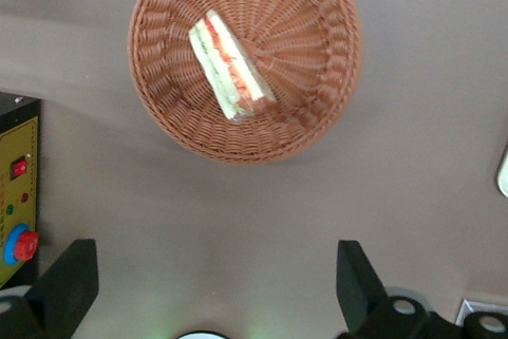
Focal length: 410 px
If I jog the gripper right, will it be heading toward the round reddish-brown basket seen at [307, 31]? -> yes
With fingertips that can travel 65 centimeters in a straight line, would the gripper fail to reach the sandwich? -> no
